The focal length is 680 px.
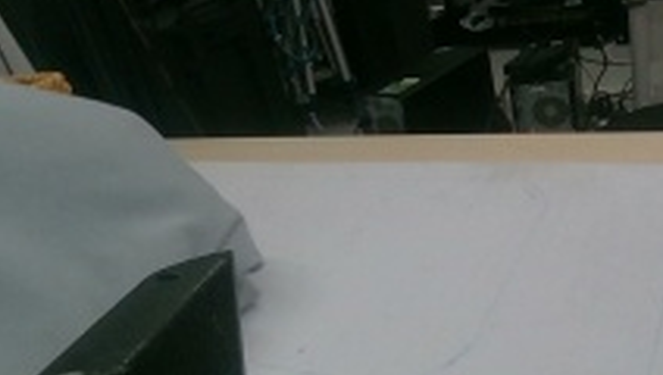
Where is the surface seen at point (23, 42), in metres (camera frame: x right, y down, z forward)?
(-0.604, -0.285, 1.489)

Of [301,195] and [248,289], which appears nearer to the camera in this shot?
[248,289]

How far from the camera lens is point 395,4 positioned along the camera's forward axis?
8.261ft

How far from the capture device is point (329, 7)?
2.547 metres

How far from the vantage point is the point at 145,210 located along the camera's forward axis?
306 mm

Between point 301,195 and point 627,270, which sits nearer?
point 627,270

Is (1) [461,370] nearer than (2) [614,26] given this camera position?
Yes

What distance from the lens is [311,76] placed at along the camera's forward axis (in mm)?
2525

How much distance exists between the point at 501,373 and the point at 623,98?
1994 mm

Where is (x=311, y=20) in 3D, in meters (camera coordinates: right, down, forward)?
(-0.060, -0.591, 2.523)

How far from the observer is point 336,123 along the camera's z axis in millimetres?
2516

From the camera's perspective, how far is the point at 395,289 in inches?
12.91

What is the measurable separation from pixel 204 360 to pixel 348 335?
0.727 ft

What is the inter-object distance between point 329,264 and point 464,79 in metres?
1.515

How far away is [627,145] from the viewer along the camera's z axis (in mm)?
441

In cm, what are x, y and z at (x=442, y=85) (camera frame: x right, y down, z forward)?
(28.8, -25.8, 174.3)

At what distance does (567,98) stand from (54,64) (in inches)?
43.75

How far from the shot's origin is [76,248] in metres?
0.288

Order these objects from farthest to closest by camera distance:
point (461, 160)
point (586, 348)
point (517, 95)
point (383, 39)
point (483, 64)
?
1. point (383, 39)
2. point (483, 64)
3. point (517, 95)
4. point (461, 160)
5. point (586, 348)

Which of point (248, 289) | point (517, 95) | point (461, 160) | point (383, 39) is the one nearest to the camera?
point (248, 289)

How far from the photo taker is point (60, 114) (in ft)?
1.004

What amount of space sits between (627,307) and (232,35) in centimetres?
203.2

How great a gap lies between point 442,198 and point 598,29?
2463mm
